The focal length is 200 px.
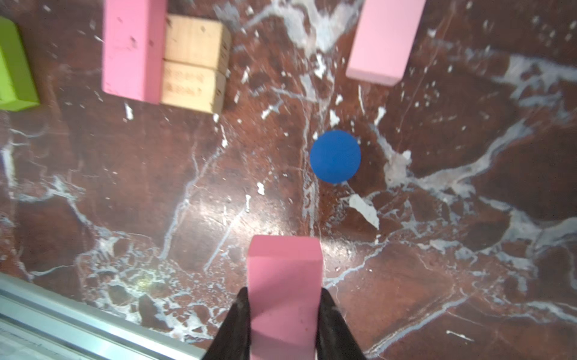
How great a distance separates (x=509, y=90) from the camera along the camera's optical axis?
0.115 meters

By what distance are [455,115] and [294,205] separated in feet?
0.367

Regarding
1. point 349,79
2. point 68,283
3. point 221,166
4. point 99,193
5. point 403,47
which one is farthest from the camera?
point 68,283

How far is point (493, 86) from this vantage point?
116 mm

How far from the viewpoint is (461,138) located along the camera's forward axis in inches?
4.84

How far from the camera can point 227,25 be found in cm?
13.6

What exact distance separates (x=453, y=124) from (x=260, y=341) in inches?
6.00

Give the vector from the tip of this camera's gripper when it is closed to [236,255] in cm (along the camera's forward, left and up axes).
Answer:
(6.7, 3.4, -0.4)

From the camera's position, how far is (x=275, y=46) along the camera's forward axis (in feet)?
0.436

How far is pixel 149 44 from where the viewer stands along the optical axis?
0.394 ft

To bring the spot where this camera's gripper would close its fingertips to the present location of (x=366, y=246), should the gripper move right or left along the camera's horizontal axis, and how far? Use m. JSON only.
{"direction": "right", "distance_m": 0.061}

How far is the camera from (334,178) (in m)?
0.124

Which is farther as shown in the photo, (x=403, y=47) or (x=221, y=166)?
(x=221, y=166)

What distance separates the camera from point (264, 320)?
0.083 m

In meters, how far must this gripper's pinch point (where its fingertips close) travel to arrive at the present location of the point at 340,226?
0.069

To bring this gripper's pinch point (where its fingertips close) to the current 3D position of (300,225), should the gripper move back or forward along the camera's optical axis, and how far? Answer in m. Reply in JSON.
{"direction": "forward", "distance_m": 0.054}

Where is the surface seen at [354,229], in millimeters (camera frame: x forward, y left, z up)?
(142, -51, -31)

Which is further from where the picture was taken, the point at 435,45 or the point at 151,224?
the point at 151,224

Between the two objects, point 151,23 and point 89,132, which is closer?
point 151,23

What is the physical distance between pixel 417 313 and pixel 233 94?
194 millimetres

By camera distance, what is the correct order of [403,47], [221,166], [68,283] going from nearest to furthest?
[403,47], [221,166], [68,283]

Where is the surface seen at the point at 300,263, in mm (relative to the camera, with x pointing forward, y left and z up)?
(76, -7, -29)

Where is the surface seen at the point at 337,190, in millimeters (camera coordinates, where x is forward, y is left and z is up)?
(140, -38, -6)

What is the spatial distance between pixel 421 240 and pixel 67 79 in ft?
0.957

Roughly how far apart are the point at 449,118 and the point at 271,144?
111mm

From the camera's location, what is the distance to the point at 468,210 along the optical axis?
0.421ft

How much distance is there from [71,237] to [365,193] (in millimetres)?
260
